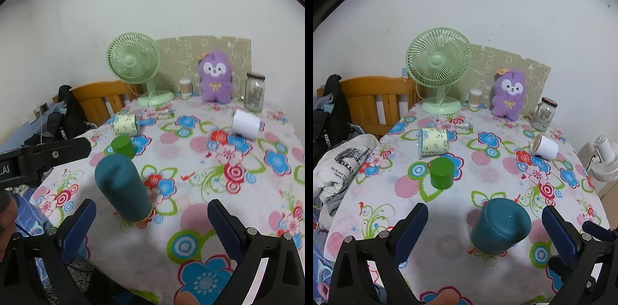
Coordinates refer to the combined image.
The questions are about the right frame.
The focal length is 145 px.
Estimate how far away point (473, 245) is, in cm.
21.7
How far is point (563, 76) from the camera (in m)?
0.530
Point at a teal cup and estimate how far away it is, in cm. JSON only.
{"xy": [500, 226], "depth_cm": 14.6}
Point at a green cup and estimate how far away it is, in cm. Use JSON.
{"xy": [441, 173], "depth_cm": 26.2}
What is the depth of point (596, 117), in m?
0.651
